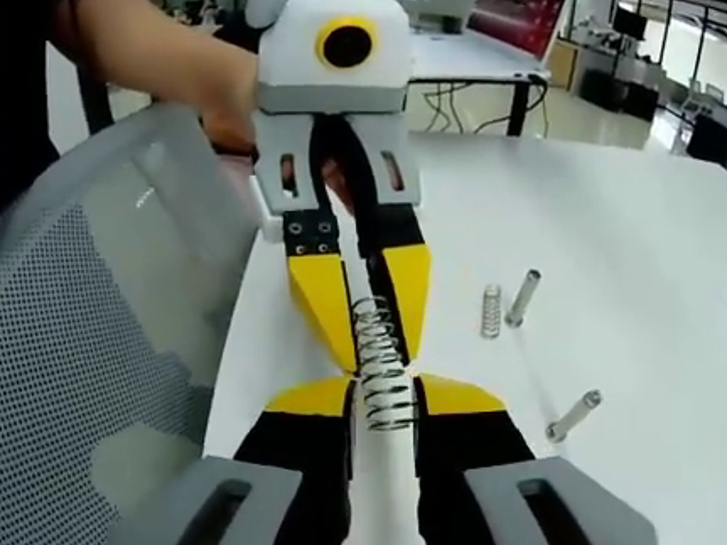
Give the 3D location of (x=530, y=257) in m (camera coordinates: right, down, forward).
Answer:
(0.180, -0.013, 0.357)

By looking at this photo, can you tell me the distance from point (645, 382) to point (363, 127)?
1.007 feet

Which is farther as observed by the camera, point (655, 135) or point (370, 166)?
point (655, 135)

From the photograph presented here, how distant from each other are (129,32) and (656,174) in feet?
2.891

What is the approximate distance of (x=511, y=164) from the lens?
52.9 cm

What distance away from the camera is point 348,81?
15.0 centimetres

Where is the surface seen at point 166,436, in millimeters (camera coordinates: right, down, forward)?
(-147, 128, 220)

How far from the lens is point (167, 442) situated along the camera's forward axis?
0.219m

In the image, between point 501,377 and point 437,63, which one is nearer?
point 501,377

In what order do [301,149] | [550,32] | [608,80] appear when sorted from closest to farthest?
[301,149]
[550,32]
[608,80]

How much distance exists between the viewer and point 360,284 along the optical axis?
1.084 ft

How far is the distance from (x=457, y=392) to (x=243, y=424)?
18.5cm

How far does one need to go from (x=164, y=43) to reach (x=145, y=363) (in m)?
0.244

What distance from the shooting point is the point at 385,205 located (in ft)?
0.524

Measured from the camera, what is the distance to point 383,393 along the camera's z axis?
0.395 feet

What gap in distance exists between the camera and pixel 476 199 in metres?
0.442

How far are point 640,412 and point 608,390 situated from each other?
3.8cm

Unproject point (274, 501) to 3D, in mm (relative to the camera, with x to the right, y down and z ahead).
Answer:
(-16, 42, 54)

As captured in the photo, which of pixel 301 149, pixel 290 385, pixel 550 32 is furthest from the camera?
pixel 550 32

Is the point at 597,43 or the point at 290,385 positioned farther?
the point at 597,43

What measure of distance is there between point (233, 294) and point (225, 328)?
3.8cm

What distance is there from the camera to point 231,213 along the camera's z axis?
0.363 meters

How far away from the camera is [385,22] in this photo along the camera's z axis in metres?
0.128
